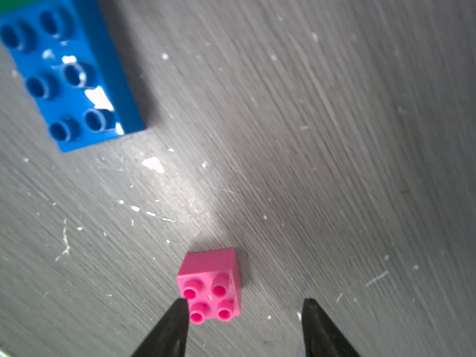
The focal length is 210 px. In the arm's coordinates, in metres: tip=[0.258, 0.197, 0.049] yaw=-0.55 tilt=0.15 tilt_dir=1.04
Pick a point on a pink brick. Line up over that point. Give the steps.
Pink brick: pixel (209, 285)
Going straight down, the gripper lands at: (253, 254)
Offset right in the picture ≈ -0.023 m
Offset up in the picture ≈ -0.004 m
Picture right, in the arm's axes = (cos(yaw), sin(yaw)) = (cos(-0.55), sin(-0.55)) = (0.853, -0.523)
Picture up, in the arm's axes = (-sin(yaw), cos(yaw)) = (0.523, 0.853)
Move = offset right × picture right + offset up × picture up = -0.023 × (0.853, -0.523) + (-0.004) × (0.523, 0.853) = (-0.022, 0.009) m
Goal = tip + move = (0.258, 0.197) + (-0.022, 0.009) = (0.236, 0.206) m
Distance to move = √((-0.022)² + 0.009²) = 0.024 m
Lined up to begin with (within 0.02 m)? 0.024 ≥ 0.02, so no
